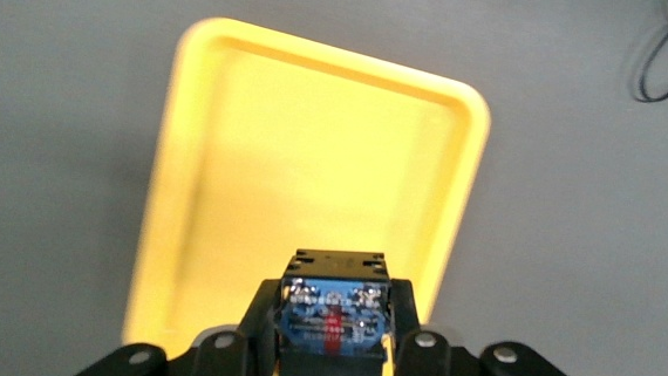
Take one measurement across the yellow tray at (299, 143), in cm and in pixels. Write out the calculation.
Actual size ≈ 26.7 cm
Edges: (153, 176), (449, 250)
Size in the image = √((449 − 153)² + (250 − 176)²) = 305 px
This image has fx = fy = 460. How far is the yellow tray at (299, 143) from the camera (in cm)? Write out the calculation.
Distance = focal length × actual size ÷ size in the image = 460 × 26.7 ÷ 305 = 40.3 cm
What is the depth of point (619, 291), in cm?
45.4
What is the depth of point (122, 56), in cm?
39.6
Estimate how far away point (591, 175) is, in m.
0.431
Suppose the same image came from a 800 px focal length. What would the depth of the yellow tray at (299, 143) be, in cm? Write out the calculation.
Distance = focal length × actual size ÷ size in the image = 800 × 26.7 ÷ 305 = 70.0 cm
